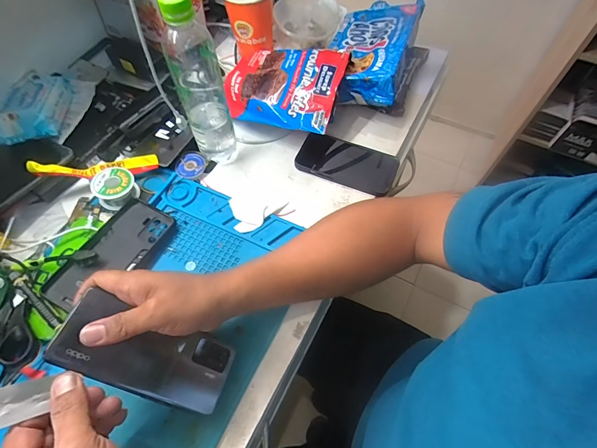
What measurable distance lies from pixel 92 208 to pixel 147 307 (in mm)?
259

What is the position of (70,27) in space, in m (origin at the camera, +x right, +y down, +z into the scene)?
(-0.410, -0.353, 0.614)

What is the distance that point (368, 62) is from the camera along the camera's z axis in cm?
52.7

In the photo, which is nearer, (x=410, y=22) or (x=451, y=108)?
(x=410, y=22)

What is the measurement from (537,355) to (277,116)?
44.2cm

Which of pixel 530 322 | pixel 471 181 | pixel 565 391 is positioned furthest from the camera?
pixel 471 181

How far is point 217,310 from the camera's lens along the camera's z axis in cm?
32.5

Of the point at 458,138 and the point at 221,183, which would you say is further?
the point at 458,138

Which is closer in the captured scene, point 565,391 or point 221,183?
point 565,391

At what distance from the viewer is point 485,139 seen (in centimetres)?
147.8

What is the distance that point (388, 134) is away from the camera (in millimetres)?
554

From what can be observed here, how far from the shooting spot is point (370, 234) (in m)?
0.370

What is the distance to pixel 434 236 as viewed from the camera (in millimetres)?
356

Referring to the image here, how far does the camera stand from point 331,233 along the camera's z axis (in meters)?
0.369

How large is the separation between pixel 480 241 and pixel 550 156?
3.343 feet

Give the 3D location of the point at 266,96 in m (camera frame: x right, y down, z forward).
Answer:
(-0.049, -0.199, 0.528)

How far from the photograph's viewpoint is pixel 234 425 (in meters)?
0.351

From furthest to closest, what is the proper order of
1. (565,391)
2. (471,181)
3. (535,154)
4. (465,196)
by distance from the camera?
(471,181) → (535,154) → (465,196) → (565,391)

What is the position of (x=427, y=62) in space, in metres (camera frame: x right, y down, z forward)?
(0.235, -0.293, 0.616)

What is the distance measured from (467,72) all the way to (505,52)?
0.129 metres

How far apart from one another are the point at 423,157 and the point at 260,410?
134.8 centimetres

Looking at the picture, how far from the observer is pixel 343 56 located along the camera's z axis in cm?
51.5

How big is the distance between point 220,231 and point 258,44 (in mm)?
364
